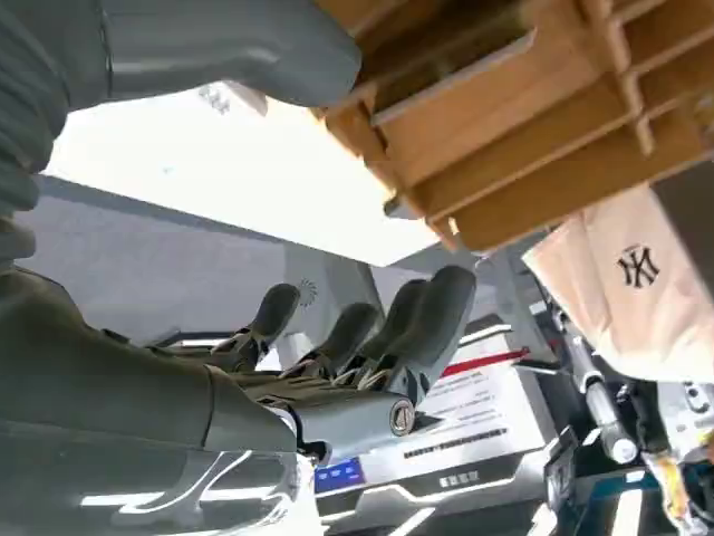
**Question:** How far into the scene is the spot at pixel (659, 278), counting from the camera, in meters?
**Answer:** Roughly 0.782 m

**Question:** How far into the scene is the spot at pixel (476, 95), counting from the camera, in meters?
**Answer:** Roughly 0.214 m

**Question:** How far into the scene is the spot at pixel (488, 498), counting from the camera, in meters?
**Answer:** Roughly 6.959 m

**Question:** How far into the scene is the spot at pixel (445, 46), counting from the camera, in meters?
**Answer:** Roughly 0.160 m

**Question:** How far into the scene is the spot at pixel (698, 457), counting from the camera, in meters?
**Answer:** Roughly 1.757 m

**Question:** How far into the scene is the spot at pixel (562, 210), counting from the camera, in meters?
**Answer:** Roughly 0.233 m

